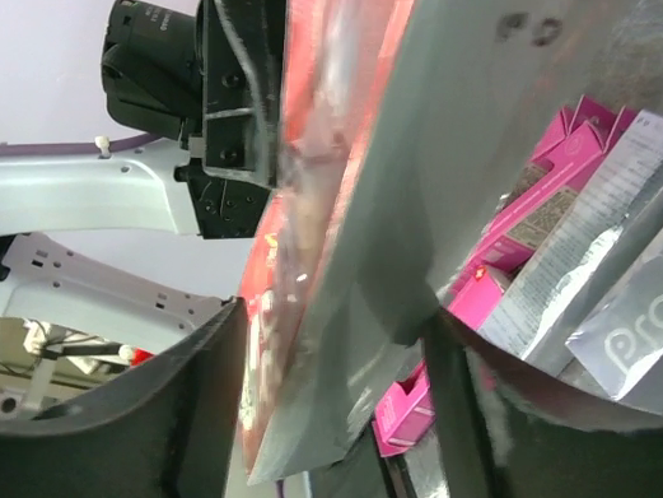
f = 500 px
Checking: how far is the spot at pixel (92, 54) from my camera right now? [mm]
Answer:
628 mm
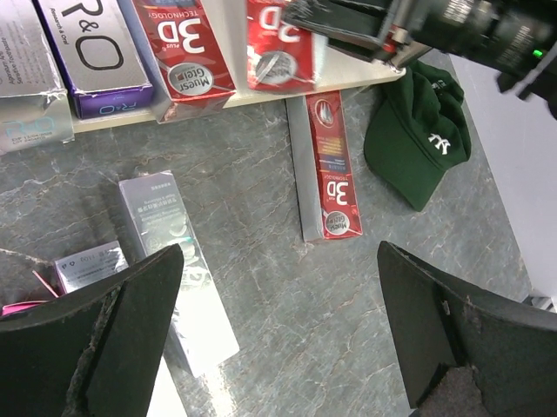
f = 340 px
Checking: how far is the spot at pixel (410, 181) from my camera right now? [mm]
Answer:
474 mm
